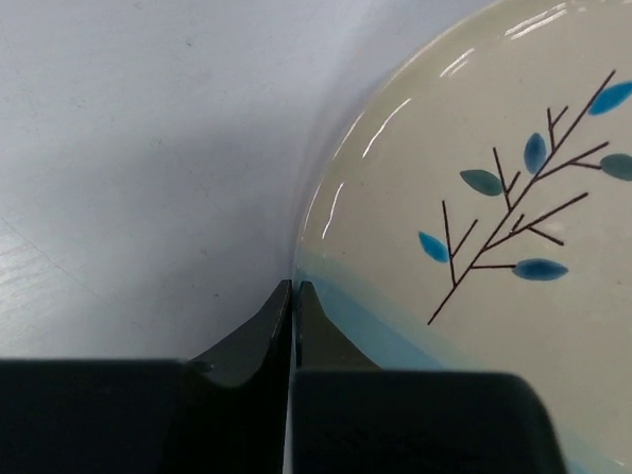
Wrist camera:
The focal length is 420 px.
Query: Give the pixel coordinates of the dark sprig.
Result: (487, 247)
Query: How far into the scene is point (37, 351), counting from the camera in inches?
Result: approximately 4.4 in
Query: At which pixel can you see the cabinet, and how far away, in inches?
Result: I can't spot any cabinet.
